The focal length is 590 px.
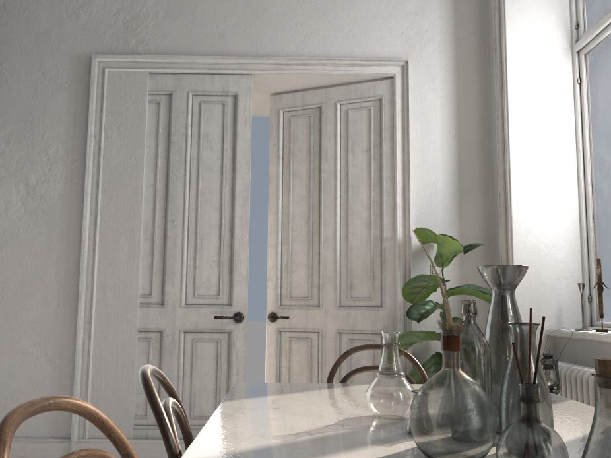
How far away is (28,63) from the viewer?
440 cm

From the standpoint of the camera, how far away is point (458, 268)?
14.0 ft

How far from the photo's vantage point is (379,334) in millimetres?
4280

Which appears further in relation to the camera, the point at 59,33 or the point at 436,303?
the point at 59,33

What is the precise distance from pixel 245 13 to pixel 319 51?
645 mm

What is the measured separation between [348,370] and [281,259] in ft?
3.31

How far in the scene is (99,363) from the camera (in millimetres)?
4120

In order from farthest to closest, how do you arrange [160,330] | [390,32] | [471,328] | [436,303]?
[390,32], [160,330], [436,303], [471,328]

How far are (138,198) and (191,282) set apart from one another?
2.40 feet

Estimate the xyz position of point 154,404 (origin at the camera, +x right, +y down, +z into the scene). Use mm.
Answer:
(-320, 370, 1226)

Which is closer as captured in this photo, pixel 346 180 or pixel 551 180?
pixel 551 180

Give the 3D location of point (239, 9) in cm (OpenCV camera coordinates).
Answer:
(-50, -168, 451)

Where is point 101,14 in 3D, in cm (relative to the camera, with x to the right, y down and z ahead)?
(-156, -164, 447)

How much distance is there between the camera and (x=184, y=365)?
417cm

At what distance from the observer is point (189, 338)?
13.8 feet

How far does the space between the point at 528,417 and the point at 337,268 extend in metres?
3.53

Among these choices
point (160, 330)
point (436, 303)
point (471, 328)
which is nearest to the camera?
point (471, 328)

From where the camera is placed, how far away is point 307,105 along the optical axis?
185 inches

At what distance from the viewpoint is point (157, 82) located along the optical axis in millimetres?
4431

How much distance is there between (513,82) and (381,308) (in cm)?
183

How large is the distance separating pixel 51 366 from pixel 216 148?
1.96 metres

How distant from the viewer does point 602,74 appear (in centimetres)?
381

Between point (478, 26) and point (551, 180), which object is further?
point (478, 26)
